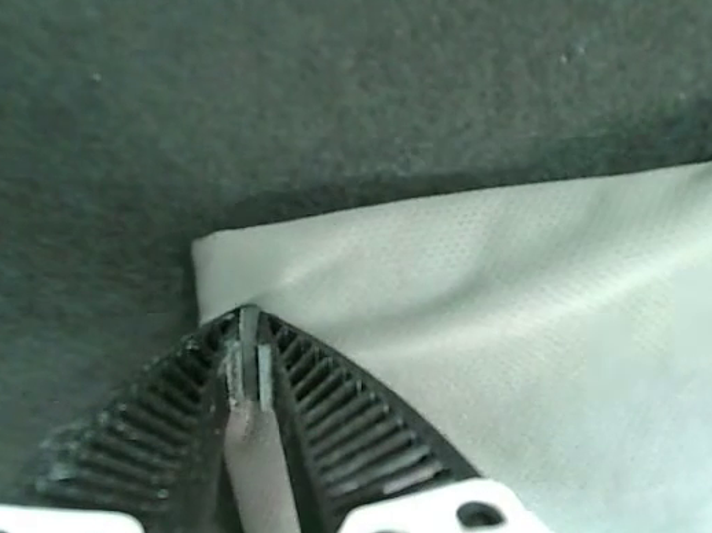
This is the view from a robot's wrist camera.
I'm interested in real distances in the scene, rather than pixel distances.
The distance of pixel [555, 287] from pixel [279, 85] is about 0.08 metres.
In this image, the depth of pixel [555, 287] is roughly 0.15 metres.
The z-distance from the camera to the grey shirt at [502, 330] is 0.15 metres.
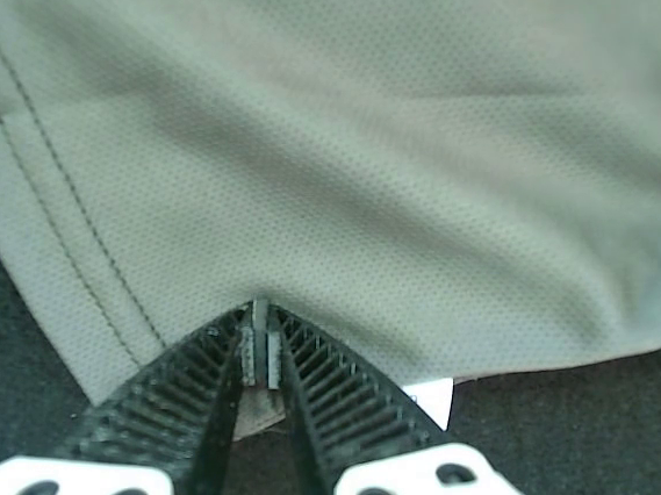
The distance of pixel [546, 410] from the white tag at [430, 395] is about 0.03 metres.
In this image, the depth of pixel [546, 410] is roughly 0.16 metres.
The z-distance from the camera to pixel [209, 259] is 0.15 metres.
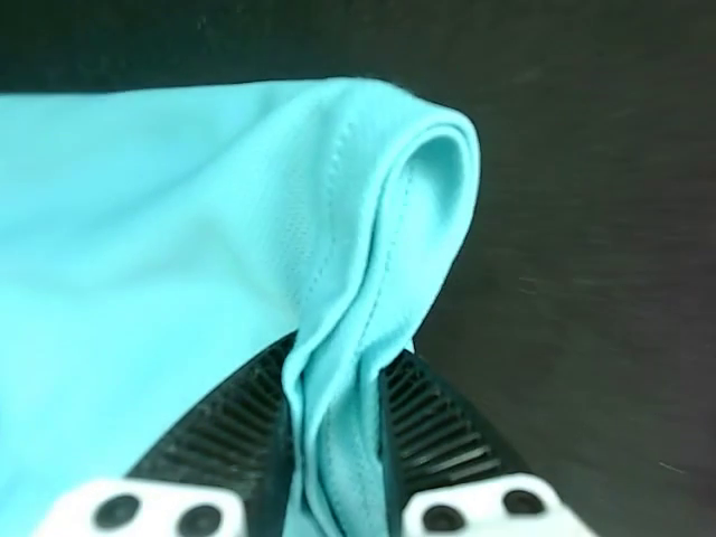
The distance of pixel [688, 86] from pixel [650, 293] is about 0.06 metres.
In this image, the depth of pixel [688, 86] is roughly 0.14 metres.
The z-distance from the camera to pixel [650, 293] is 0.16 metres.
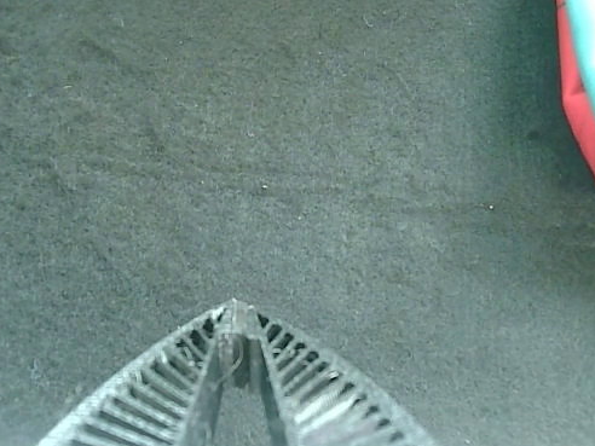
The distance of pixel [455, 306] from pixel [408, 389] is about 0.03 metres.
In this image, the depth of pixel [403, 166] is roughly 0.19 metres.
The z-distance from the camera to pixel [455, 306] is 0.17 metres.
